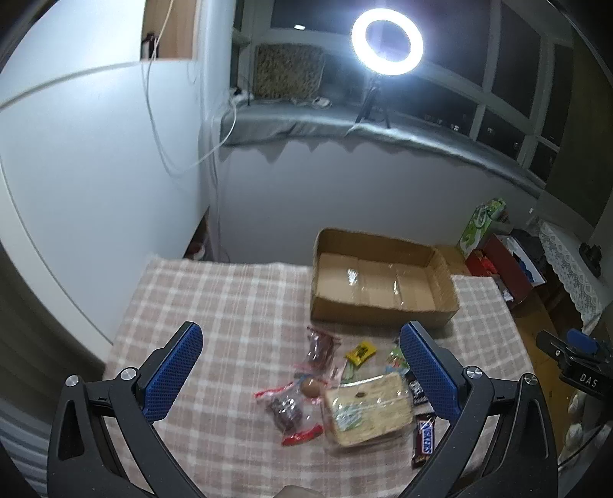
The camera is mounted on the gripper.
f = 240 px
Camera-wise, point (393,158) or point (263,57), which is closer? point (393,158)
Could you estimate how far the worktop at (238,303) is from the camera? Round it. Write numbers in words. thirty-eight centimetres
From where this photo was taken, how far away is point (246,87)? Round it. Write numbers in words. one hundred five centimetres
Given point (388,399) and point (354,66), return the one closer to the camera. point (388,399)
What distance separates point (192,434) from the camera? Round it. Write numbers in words. twenty-one centimetres
If I'm looking through this camera, how far away is point (154,197)? Round it. Write numbers in words. forty-three centimetres
Quick check: how far is the worktop at (238,303) from point (154,197)? Round it. Write numbers in words. thirty centimetres
